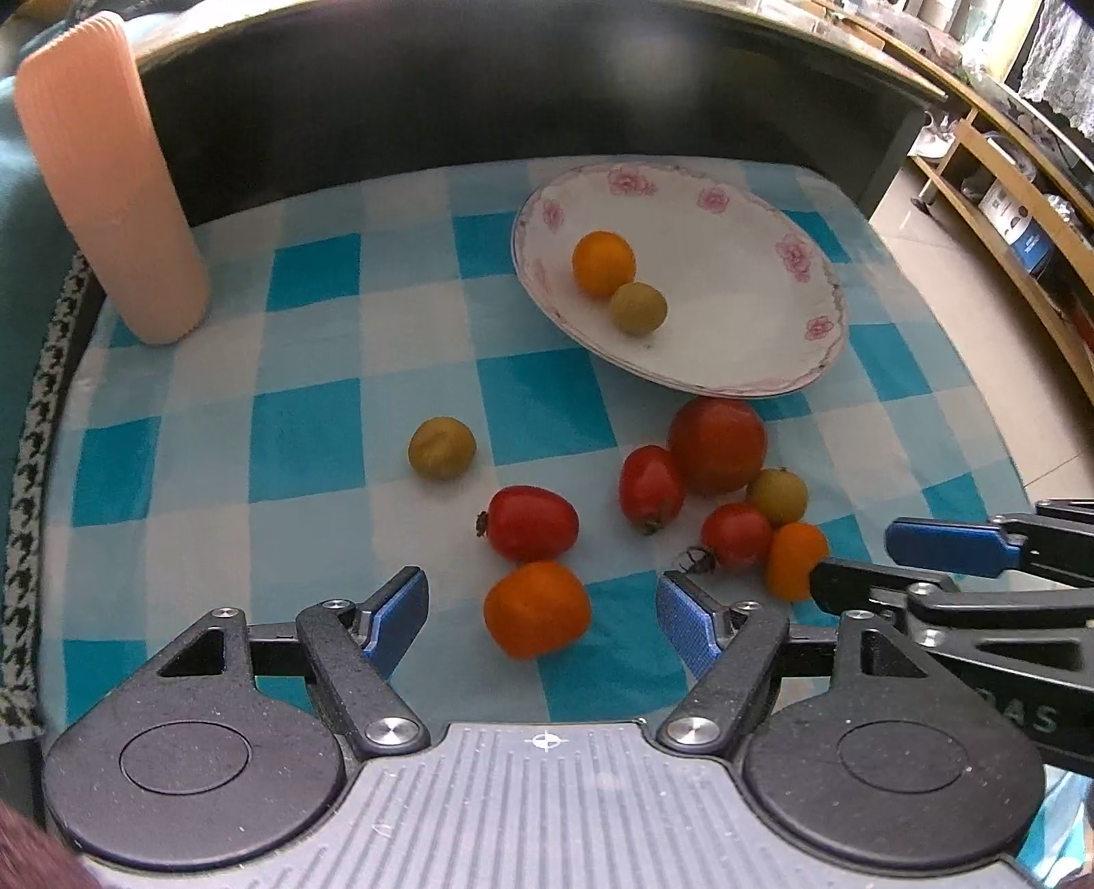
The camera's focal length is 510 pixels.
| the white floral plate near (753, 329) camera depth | 10 inches. |
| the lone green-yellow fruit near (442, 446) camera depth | 8 inches. |
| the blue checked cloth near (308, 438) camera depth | 8 inches. |
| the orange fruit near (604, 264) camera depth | 9 inches. |
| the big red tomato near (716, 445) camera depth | 8 inches. |
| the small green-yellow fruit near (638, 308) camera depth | 9 inches. |
